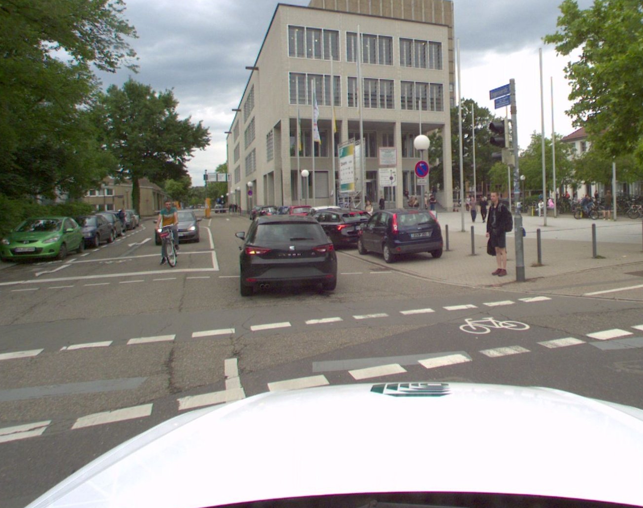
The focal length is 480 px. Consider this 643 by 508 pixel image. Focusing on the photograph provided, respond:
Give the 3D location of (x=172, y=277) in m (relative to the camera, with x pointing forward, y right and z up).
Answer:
(11.87, -3.29, -0.47)

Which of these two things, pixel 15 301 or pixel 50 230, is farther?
pixel 50 230

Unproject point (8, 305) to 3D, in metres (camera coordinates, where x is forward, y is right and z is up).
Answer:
(9.72, -5.39, -0.83)

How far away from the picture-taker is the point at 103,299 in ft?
31.3

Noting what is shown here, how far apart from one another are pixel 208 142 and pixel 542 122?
55.9 metres

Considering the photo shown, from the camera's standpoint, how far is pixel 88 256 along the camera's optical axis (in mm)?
19007

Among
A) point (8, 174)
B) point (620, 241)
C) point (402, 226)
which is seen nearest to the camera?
point (402, 226)

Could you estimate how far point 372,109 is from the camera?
44.4 metres

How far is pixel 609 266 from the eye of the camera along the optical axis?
31.1ft

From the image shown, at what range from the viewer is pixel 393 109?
4521 cm

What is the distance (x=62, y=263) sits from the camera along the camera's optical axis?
17329 mm

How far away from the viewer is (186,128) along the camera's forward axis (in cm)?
6546

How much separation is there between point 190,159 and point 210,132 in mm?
4862

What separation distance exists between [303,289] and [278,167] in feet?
132

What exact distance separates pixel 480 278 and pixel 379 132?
43.1 m

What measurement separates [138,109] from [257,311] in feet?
204

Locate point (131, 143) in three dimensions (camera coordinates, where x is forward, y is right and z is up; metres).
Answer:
(64.37, -23.32, 13.99)

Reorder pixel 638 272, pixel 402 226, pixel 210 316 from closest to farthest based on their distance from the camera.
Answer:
pixel 210 316, pixel 638 272, pixel 402 226

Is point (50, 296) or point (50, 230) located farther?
point (50, 230)

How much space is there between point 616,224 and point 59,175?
110ft

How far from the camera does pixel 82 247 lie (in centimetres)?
2079

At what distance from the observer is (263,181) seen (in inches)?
2282
